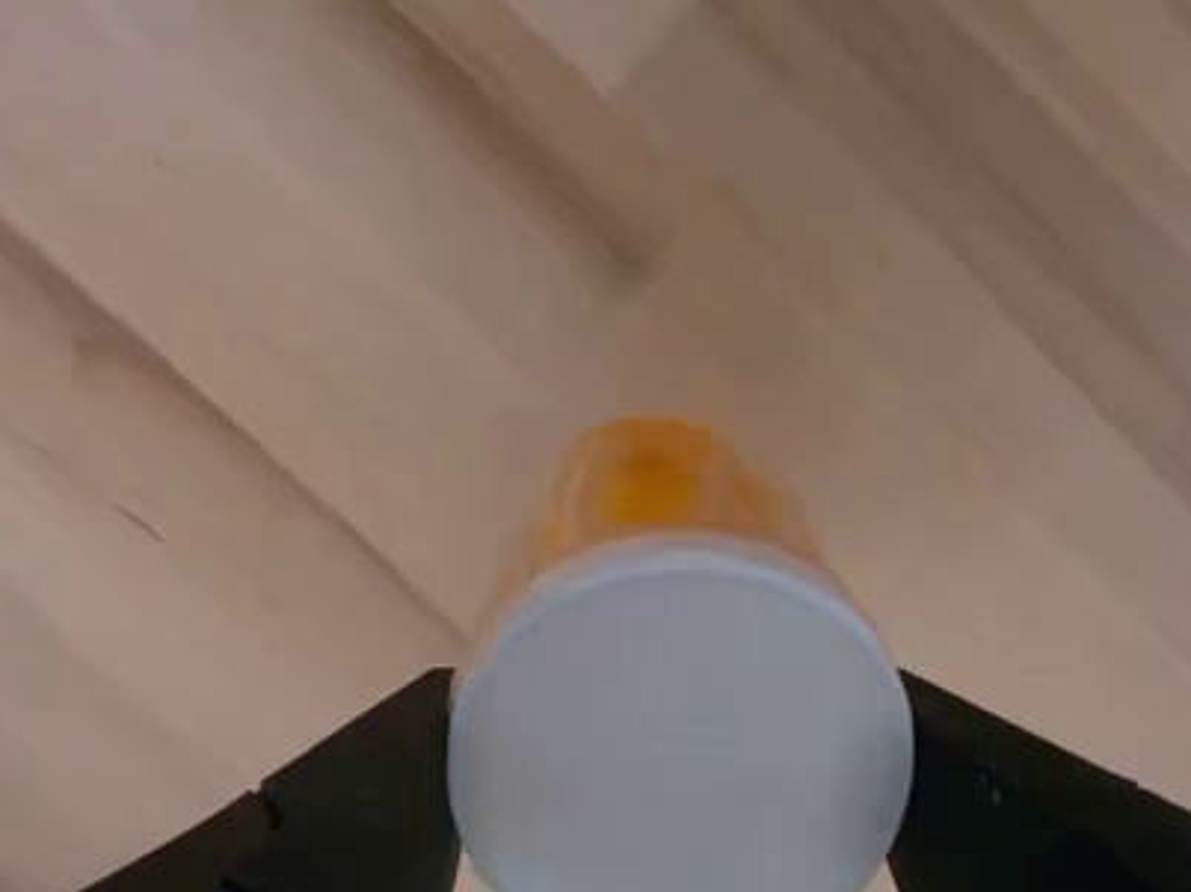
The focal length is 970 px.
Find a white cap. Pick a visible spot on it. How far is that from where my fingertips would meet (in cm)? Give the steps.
Where the fingertips would meet: at (679, 703), depth ≈ 10.9 cm
White cap: at (676, 754), depth ≈ 8.9 cm
Forward = object depth − fingertip depth = 8.9 − 10.9 = -2.0 cm
Right of the fingertips ≈ -0.2 cm
Down from the fingertips ≈ 0.1 cm
Straight-line distance = √(forward² + right² + down²) = √((-2.0)² + (-0.2)² + 0.1²) = 2.0 cm
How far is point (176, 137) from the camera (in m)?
0.181
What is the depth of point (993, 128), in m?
0.161
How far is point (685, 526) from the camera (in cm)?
8.8
